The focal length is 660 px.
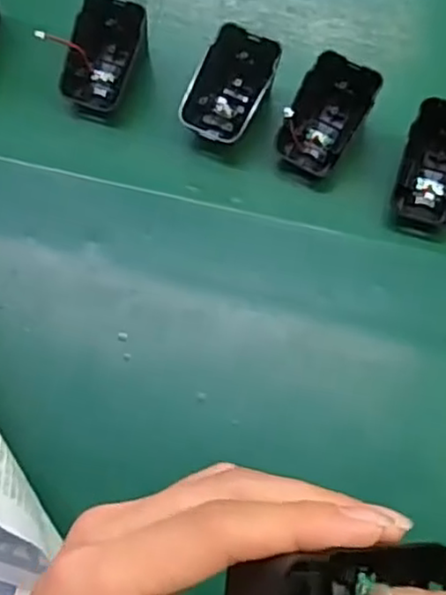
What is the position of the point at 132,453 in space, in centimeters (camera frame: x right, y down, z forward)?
(-4.9, 8.5, 35.6)

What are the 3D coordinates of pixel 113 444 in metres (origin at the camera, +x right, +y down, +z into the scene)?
(-0.059, 0.080, 0.357)

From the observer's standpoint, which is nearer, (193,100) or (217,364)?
(217,364)

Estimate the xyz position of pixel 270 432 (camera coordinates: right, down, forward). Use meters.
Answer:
(0.026, 0.074, 0.361)

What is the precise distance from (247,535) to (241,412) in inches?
7.41

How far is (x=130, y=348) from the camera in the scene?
1.245 ft

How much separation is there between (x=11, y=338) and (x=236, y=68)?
0.217 m

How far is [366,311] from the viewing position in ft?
1.245

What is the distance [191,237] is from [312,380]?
111mm

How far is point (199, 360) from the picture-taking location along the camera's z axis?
37.6cm

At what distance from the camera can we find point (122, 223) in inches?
15.96

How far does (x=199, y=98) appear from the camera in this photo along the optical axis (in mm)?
420

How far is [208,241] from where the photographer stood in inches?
15.62

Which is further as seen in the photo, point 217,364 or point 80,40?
point 80,40

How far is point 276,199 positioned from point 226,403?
0.133 meters

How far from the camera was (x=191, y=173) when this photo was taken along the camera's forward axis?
42.7cm

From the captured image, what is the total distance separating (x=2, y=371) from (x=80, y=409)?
5.0 cm

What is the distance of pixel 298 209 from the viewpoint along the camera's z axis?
1.351 ft

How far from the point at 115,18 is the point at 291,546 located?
1.190ft

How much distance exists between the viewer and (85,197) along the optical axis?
412mm
